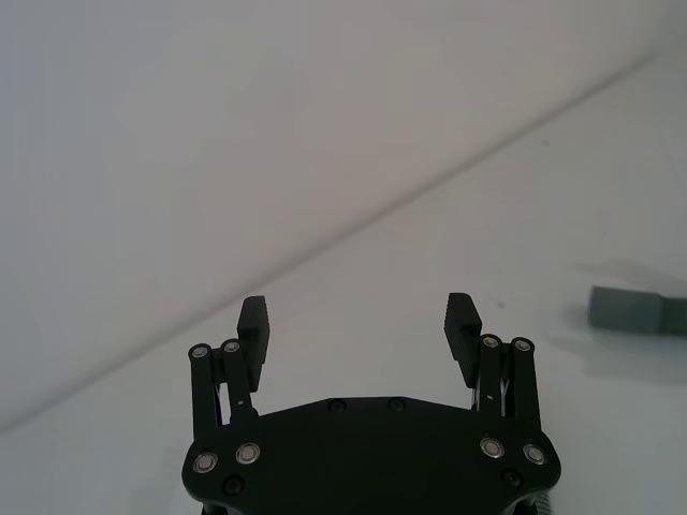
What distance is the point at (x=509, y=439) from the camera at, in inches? 3.7 in.
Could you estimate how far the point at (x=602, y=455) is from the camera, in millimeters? 226 mm.
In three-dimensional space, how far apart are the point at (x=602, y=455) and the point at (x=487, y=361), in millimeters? 156 mm.
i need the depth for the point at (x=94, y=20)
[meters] 0.233 m.
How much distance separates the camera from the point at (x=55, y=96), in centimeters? 23.6 cm.
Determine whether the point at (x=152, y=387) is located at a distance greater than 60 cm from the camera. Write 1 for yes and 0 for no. 0
